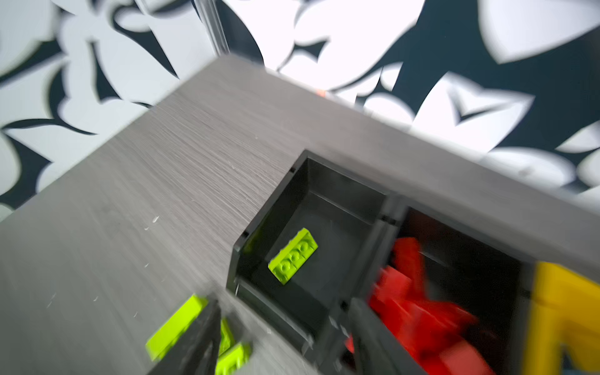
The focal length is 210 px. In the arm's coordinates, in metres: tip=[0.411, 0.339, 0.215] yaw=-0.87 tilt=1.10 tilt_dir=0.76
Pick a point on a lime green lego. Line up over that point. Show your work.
Lime green lego: pixel (286, 263)
Where the gripper would land: (308, 332)
Error right in the image ≈ -0.025 m
Error up in the image ≈ 0.070 m
Image right, in the arm's axes = (cos(yaw), sin(yaw)) = (cos(-0.87), sin(-0.87)) = (0.645, -0.764)
Image up, in the arm's axes = (-sin(yaw), cos(yaw)) = (0.764, 0.645)
Move = error right × image right + error up × image up = -0.025 × (0.645, -0.764) + 0.070 × (0.764, 0.645) = (0.037, 0.064) m
New position = tip + move = (0.411, 0.339) + (0.037, 0.064) = (0.448, 0.403) m
Length of the move = √(0.037² + 0.064²) = 0.074 m
Lined up already (within 0.02 m)? 0.074 ≥ 0.02, so no
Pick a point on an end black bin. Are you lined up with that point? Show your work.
End black bin: pixel (322, 199)
Where the gripper would land: (308, 332)
Error right in the image ≈ 0.027 m
Error up in the image ≈ 0.162 m
Image right, in the arm's axes = (cos(yaw), sin(yaw)) = (cos(-0.87), sin(-0.87)) = (0.645, -0.764)
Image up, in the arm's axes = (-sin(yaw), cos(yaw)) = (0.764, 0.645)
Move = error right × image right + error up × image up = 0.027 × (0.645, -0.764) + 0.162 × (0.764, 0.645) = (0.141, 0.084) m
New position = tip + move = (0.411, 0.339) + (0.141, 0.084) = (0.552, 0.423) m
Length of the move = √(0.141² + 0.084²) = 0.164 m
Lined up (within 0.02 m)? 0.164 ≥ 0.02, so no
